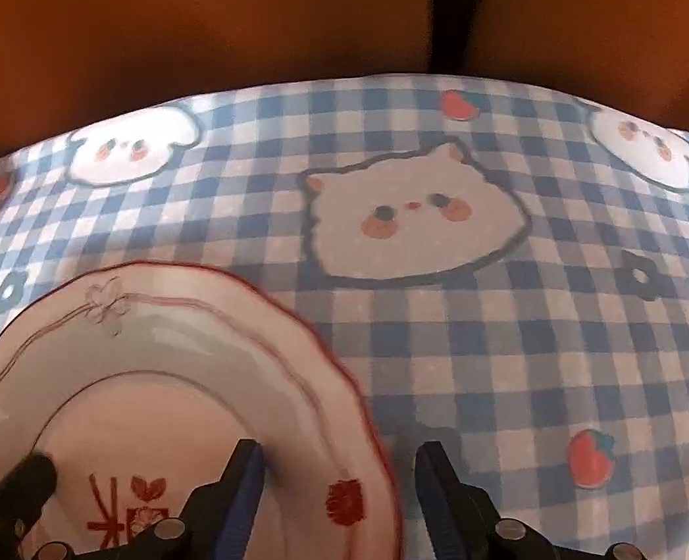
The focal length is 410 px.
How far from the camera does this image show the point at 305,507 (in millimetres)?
101

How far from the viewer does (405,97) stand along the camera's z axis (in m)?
0.213

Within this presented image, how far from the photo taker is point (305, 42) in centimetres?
21.4

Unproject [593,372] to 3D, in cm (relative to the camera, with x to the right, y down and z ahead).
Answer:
(9.9, 3.3, 13.6)

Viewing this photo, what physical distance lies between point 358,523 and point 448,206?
0.141m

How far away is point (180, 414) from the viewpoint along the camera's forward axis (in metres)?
0.128

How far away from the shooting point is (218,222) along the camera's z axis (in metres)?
0.184

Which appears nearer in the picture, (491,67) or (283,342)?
(283,342)

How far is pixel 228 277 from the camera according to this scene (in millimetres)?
129

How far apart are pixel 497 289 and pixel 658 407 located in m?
0.089

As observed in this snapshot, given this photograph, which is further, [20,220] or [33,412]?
[20,220]

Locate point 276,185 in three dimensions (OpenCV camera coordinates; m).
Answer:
(-0.033, -0.047, 0.194)

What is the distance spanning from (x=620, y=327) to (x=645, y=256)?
5.4cm

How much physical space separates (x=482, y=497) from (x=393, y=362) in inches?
2.61

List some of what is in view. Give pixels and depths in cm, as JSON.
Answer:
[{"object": "checked tablecloth", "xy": [539, 360], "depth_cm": 14.0}, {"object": "plate", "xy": [158, 386], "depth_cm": 13.3}]

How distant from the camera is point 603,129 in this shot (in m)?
0.203

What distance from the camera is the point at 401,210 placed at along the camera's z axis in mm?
182
